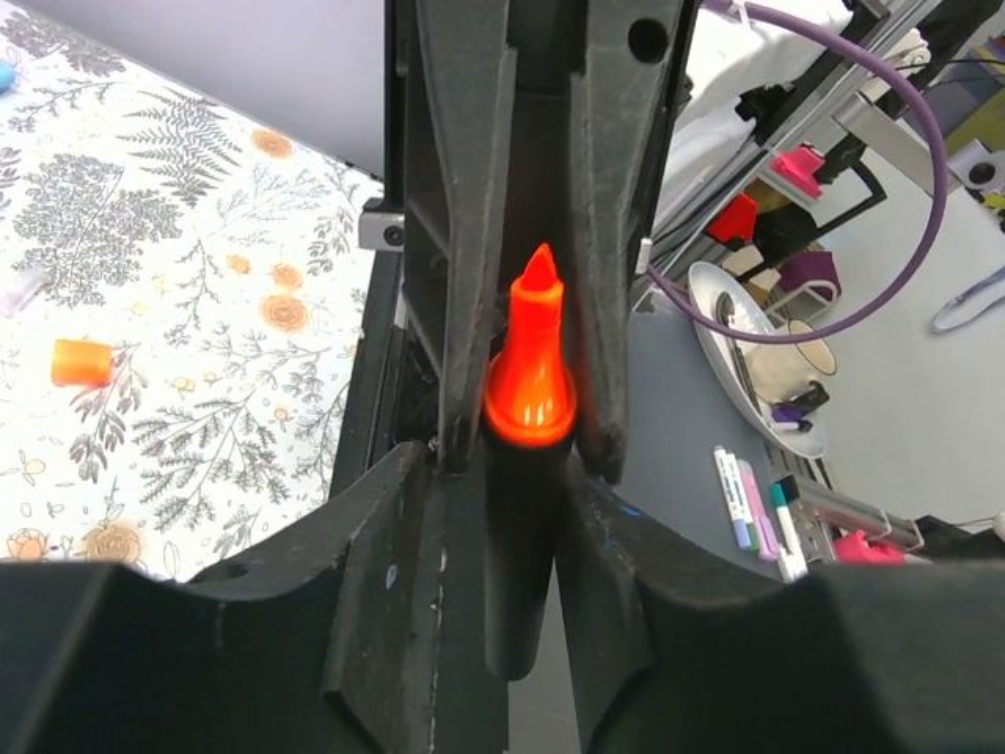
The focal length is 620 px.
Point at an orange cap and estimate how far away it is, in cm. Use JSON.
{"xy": [531, 391], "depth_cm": 9.8}
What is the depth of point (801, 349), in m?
0.771
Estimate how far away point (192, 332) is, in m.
0.443
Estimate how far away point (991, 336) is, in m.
1.964
